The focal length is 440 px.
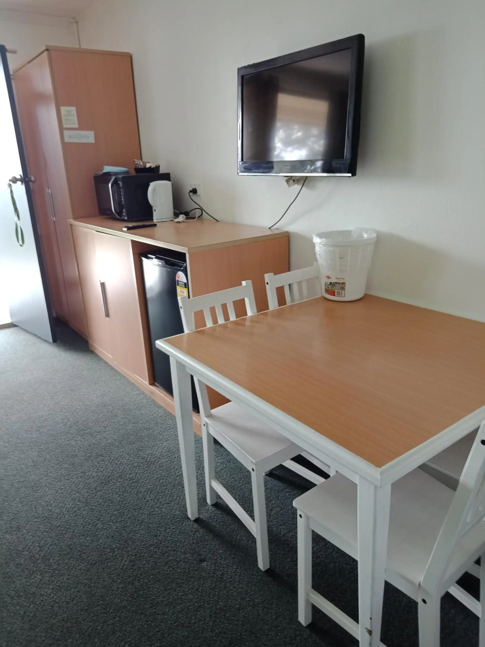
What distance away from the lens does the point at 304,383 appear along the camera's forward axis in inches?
46.4

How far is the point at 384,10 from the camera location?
5.29 feet

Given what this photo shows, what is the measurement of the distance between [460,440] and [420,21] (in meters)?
1.43

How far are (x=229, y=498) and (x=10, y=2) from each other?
155 inches

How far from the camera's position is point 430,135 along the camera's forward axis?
1584 mm

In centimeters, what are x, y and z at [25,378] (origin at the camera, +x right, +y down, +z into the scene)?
(-149, 38, 303)

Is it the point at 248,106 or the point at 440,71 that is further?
the point at 248,106

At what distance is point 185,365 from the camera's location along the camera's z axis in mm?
1374

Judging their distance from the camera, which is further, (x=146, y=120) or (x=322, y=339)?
(x=146, y=120)

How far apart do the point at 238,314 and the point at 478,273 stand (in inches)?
42.8

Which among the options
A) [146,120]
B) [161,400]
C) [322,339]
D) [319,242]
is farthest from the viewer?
[146,120]

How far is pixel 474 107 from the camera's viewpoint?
1448mm

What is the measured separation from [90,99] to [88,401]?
6.72 ft

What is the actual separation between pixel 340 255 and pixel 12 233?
296cm

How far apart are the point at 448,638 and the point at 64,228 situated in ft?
10.8

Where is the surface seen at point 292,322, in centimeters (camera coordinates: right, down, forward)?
(18, 0, 162)

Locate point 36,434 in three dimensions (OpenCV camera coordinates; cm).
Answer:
(-111, 60, 238)

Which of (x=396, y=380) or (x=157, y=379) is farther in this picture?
(x=157, y=379)

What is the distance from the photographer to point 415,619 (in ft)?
4.36

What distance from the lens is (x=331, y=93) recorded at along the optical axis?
5.66ft

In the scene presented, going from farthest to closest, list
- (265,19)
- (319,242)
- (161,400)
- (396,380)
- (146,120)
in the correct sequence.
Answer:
(146,120)
(161,400)
(265,19)
(319,242)
(396,380)

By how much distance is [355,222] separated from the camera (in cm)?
192

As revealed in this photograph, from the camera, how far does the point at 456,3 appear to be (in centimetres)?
142
